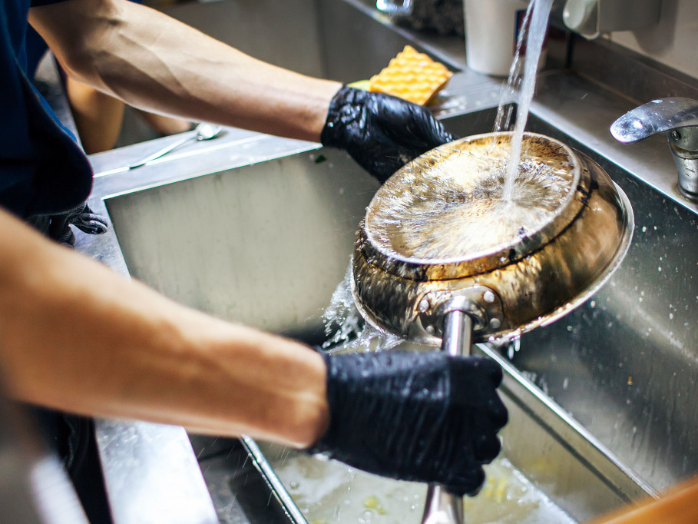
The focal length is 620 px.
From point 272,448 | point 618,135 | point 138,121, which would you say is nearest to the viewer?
point 618,135

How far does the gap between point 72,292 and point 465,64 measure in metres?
1.26

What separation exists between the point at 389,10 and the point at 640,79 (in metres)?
0.62

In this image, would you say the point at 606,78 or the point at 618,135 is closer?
the point at 618,135

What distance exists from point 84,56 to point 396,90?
61 centimetres

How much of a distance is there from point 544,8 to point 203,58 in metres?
0.57

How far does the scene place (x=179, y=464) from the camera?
0.65 meters

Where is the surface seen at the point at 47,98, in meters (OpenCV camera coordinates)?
(-0.78, -0.42, 1.62)

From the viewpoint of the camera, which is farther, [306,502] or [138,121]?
[138,121]

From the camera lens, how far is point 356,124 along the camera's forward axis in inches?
41.0

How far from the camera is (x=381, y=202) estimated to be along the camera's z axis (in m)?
0.81

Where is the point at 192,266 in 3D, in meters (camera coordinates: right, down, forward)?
(-0.32, 0.01, 1.29)

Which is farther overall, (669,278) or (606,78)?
(606,78)

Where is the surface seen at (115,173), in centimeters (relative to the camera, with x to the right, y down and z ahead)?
(-45, -17, 122)

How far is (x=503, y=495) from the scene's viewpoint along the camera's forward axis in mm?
1193

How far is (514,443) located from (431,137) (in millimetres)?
651

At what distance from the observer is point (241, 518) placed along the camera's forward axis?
957 millimetres

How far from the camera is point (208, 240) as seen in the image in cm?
128

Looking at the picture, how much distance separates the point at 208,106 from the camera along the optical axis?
1.07 meters

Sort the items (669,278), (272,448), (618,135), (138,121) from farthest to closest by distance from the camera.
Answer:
(138,121)
(272,448)
(669,278)
(618,135)

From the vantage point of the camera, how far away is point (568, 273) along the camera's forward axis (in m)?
0.64

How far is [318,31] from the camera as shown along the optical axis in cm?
222

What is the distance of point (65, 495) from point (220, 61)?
0.98 m
